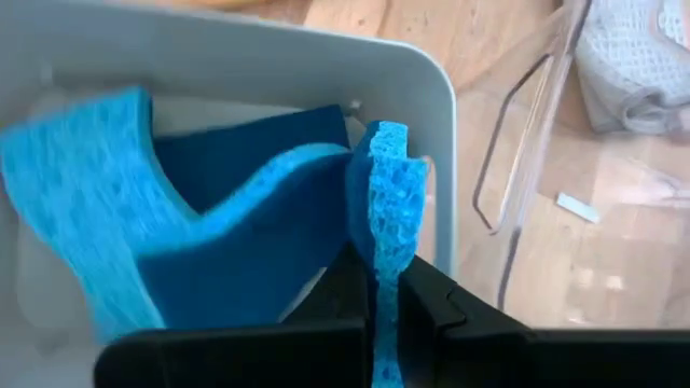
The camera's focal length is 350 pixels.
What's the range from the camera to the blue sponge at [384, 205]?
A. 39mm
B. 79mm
B
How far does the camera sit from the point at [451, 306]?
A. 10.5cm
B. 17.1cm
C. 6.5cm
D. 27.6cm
C
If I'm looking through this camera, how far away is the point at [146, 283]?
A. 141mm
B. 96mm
A
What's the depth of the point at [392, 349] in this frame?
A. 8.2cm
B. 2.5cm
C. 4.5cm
A
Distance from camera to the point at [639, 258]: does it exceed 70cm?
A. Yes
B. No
B
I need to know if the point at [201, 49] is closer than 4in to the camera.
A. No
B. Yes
A
